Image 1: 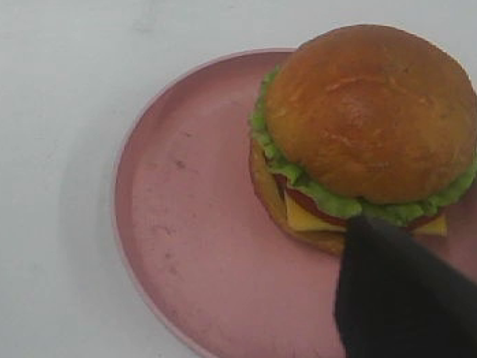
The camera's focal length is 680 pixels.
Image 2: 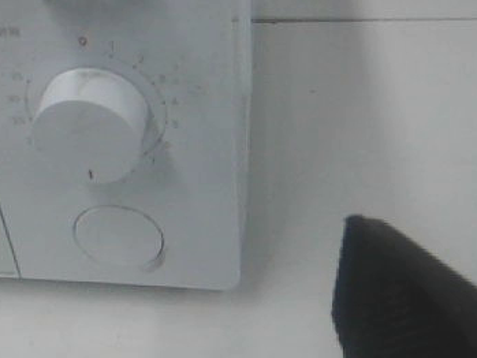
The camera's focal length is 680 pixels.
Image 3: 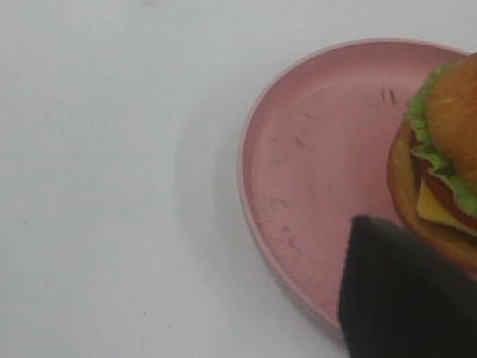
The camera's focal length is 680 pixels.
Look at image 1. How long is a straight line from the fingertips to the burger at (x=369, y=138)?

23.3 cm

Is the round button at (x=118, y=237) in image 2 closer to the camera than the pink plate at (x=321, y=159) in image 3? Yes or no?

Yes

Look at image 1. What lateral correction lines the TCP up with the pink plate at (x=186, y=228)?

Right by 3.0 cm

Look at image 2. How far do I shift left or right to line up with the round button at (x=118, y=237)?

Left by 0.7 cm

